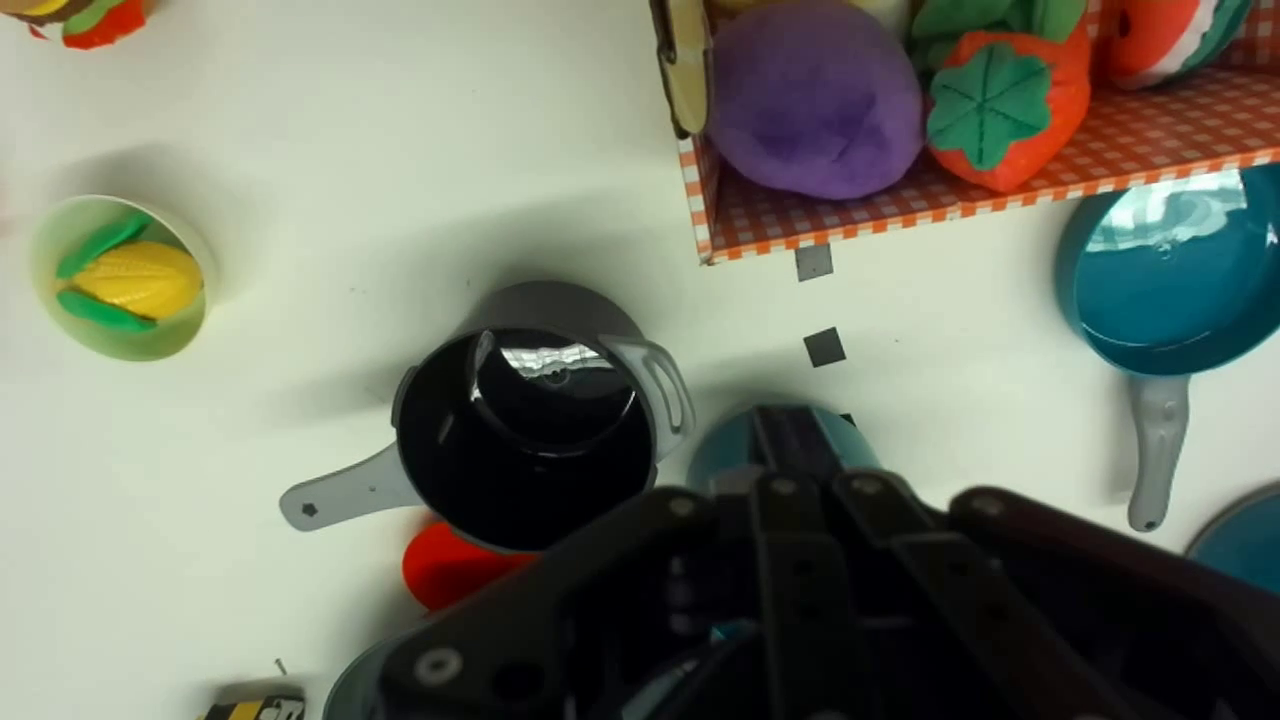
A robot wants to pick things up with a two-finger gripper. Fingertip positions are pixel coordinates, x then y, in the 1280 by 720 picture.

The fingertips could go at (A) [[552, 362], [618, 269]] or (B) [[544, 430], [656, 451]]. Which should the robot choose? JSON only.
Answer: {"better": "A", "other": "blocked"}

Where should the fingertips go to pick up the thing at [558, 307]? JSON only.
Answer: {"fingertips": [[595, 361], [641, 292]]}

